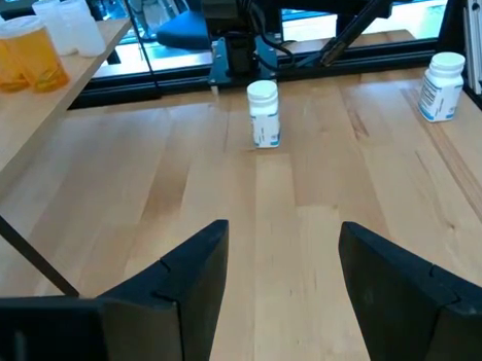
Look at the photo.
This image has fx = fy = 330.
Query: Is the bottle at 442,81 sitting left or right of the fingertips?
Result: Should be right.
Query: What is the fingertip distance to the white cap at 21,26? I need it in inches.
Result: I'd put it at 14.3 inches.
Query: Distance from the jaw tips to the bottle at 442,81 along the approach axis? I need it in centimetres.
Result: I'd say 35.8 centimetres.
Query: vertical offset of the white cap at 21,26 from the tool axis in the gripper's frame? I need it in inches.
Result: You'd move 3.4 inches up.
